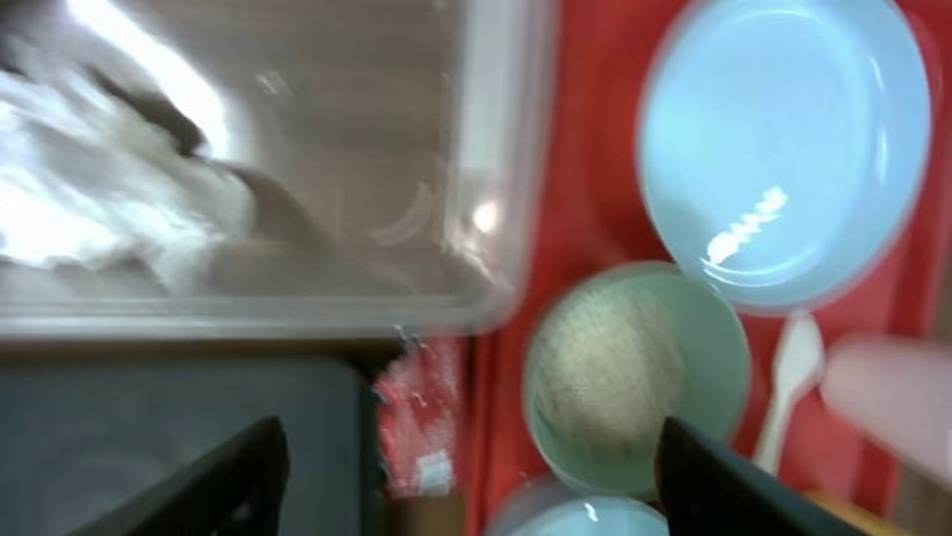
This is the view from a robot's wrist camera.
With 30 centimeters more along my pointing direction, would I still be short of the white spoon?
No
Where does the white spoon sit laterally compared with the fingertips?
For the white spoon: 20.5 centimeters to the right.
